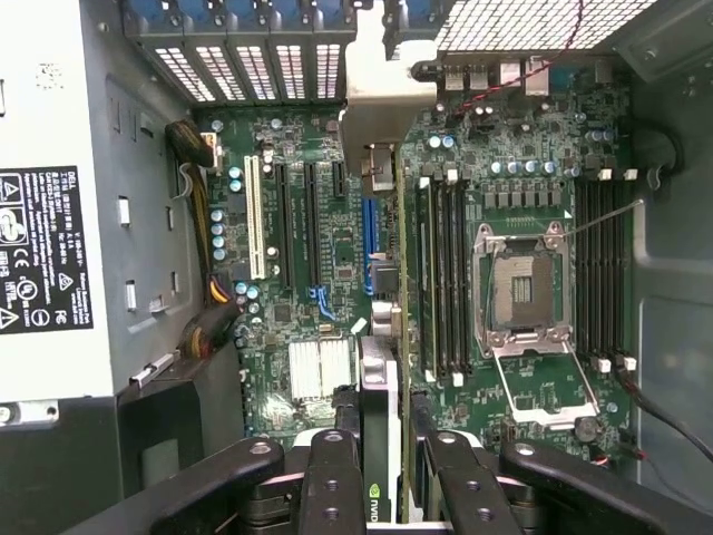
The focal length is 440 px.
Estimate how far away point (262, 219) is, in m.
0.305
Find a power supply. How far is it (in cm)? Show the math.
Pixel: (55, 224)
Opposite edges: (100, 28), (100, 396)
Apparent size = 396 − 28 = 368 px
Real size ≈ 15.1 cm
Distance = focal length × real size ÷ apparent size = 440 × 15.1 ÷ 368 = 18.1 cm
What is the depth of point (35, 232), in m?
0.169
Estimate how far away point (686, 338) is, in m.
0.295
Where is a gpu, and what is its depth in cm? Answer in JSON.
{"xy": [381, 479], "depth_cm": 12.9}
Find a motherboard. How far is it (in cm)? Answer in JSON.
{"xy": [296, 334], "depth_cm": 32.4}
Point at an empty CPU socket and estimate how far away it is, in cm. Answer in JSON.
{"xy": [524, 284], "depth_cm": 33.3}
